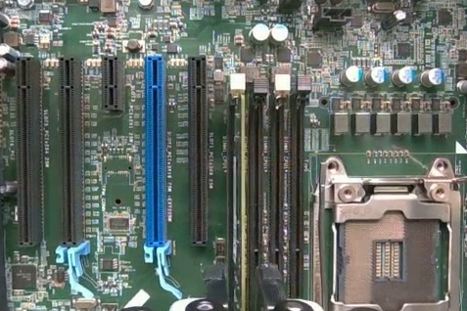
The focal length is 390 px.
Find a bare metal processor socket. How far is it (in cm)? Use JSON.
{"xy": [389, 256], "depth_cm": 19.4}
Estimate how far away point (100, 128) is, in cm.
19.2
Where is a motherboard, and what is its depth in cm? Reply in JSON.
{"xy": [120, 204], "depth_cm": 19.3}
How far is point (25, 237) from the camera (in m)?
0.18
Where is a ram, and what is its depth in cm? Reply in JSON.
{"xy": [244, 185], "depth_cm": 18.9}
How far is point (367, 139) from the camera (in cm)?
19.5
